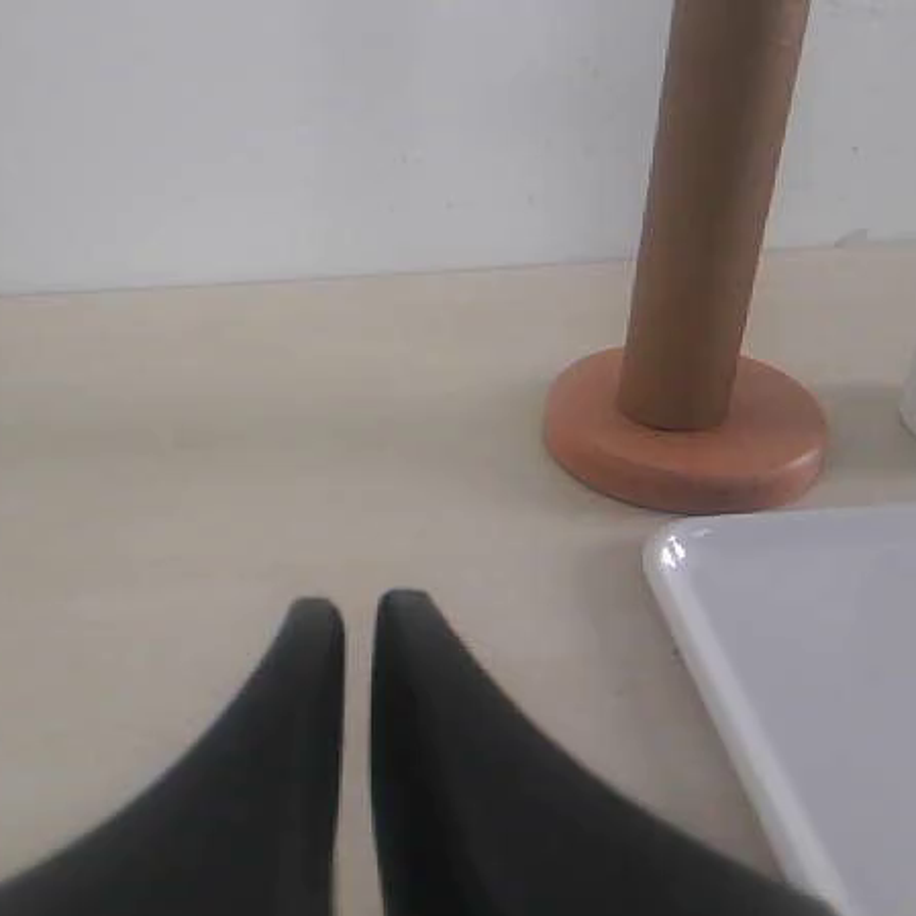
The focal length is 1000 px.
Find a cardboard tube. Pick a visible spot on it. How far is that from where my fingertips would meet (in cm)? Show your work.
Where the fingertips would meet: at (371, 712), depth ≈ 12.0 cm
Cardboard tube: at (735, 49), depth ≈ 38.2 cm
Forward = object depth − fingertip depth = 38.2 − 12.0 = 26.2 cm
Right of the fingertips ≈ 14.1 cm
Down from the fingertips ≈ -18.0 cm
Total distance = √(forward² + right² + down²) = √(26.2² + 14.1² + (-18.0)²) = 34.8 cm
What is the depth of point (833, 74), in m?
0.620
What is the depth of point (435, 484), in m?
0.472
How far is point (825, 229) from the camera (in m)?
0.678
